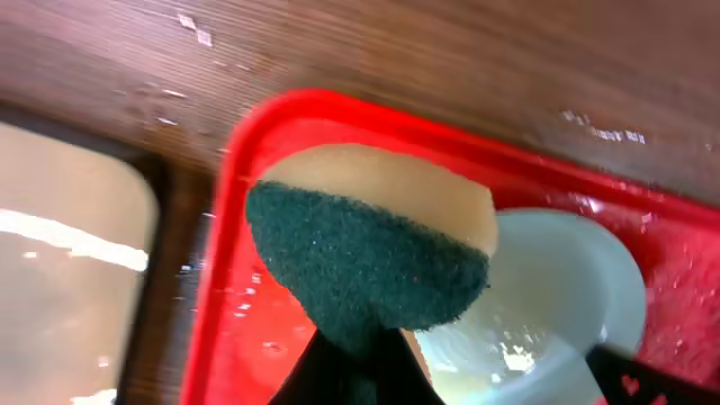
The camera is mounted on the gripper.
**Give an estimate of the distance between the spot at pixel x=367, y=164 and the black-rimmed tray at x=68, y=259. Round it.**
About 23 centimeters

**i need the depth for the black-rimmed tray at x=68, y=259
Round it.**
About 22 centimeters

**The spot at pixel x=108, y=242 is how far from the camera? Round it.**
About 21 centimeters

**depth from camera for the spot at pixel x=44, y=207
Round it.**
About 21 centimeters

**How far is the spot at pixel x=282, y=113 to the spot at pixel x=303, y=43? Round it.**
About 4 centimeters

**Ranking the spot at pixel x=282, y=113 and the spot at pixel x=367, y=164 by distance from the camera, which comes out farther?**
The spot at pixel x=282, y=113

